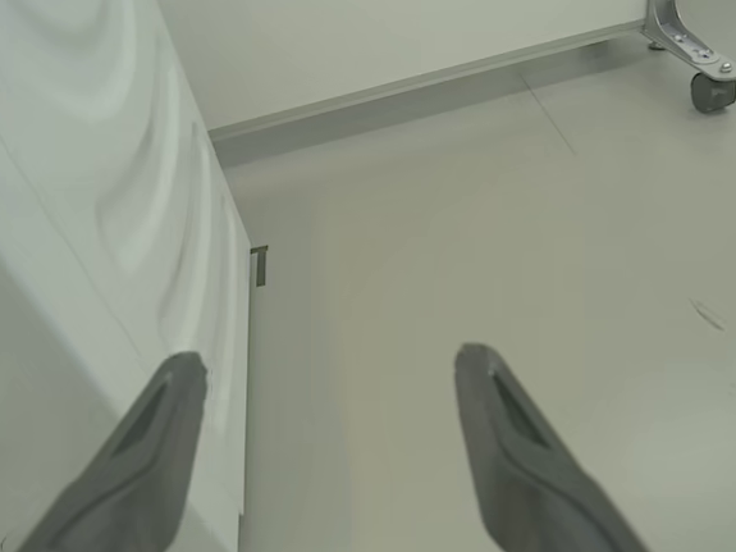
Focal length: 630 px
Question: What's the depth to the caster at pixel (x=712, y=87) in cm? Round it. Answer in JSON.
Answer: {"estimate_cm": 85}

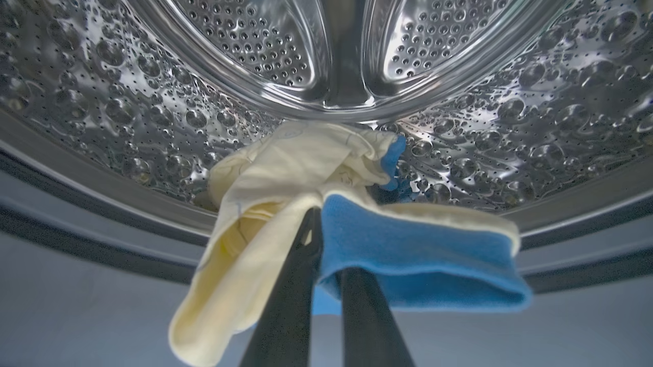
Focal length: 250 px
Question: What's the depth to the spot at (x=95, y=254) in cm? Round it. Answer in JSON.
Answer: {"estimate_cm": 16}

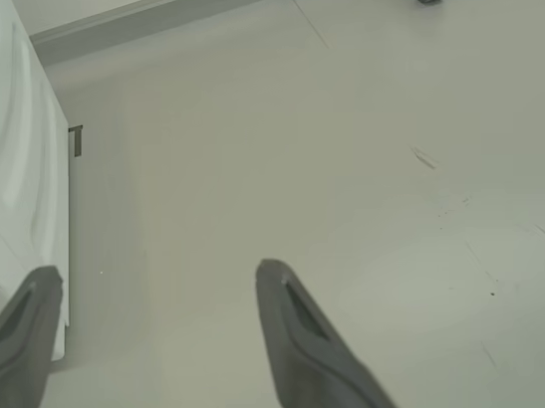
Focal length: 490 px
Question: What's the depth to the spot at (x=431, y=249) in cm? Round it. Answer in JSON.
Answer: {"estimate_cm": 57}

